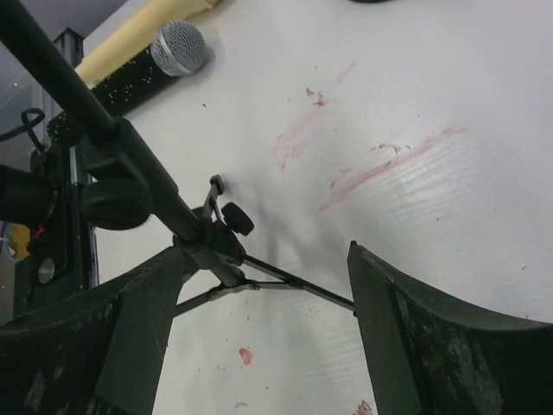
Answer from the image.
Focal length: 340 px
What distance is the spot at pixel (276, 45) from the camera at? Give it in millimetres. 318 mm.
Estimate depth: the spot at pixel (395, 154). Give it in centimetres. 24.2 cm.
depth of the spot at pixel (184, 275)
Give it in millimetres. 184 mm.
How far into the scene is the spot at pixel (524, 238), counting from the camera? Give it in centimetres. 19.5 cm.
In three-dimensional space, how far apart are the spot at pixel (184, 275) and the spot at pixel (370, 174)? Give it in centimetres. 14.7 cm.
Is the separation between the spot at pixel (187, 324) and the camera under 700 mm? Yes.
